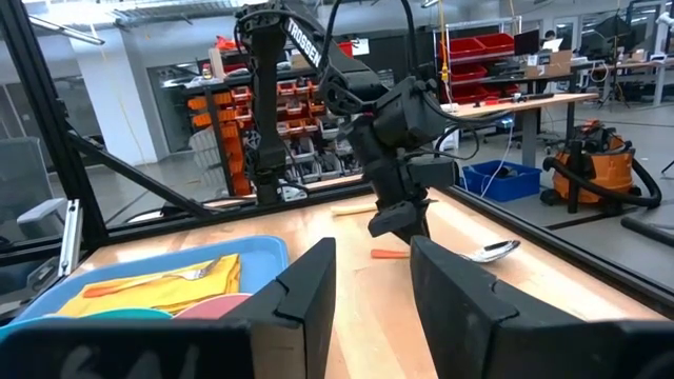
Ranking the spot at 144,55 and the spot at 506,79 by distance from the camera, which comes out farther?
The spot at 144,55.

depth check: the spot at 115,279 beyond the spot at 464,52? Answer yes or no.
No.

Give me the range from the camera to the spot at 391,319.
36 centimetres.

Which is further off, the spot at 569,165 or the spot at 182,41?
The spot at 182,41.

Distance between the spot at 182,41 and the spot at 115,279 please
514 centimetres.

